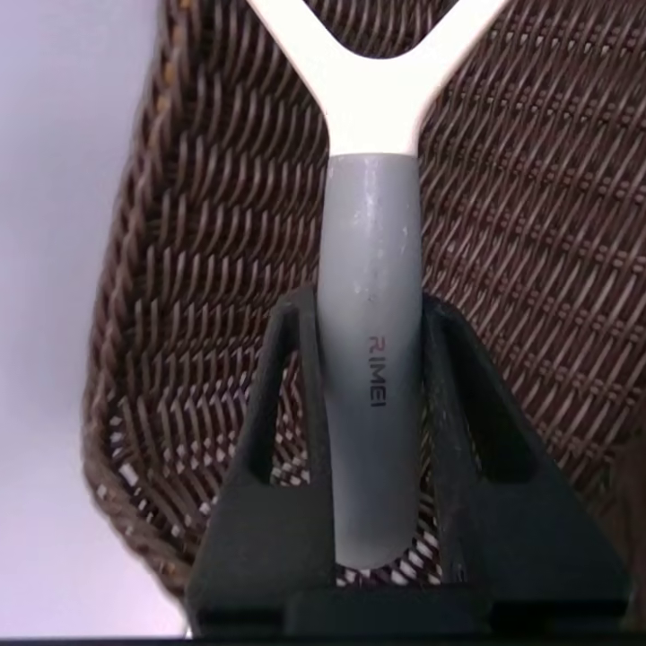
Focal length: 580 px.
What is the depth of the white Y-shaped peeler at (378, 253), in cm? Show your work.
Real span ~ 9.3 cm
Opposite edges: (378, 58), (378, 566)
Span in pixels = 566 - 58 = 508 px
Depth = focal length * real span / span in pixels = 580 * 9.3 / 508 = 10.6 cm
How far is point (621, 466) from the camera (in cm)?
18.5
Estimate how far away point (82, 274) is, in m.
0.207
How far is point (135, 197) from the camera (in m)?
0.186
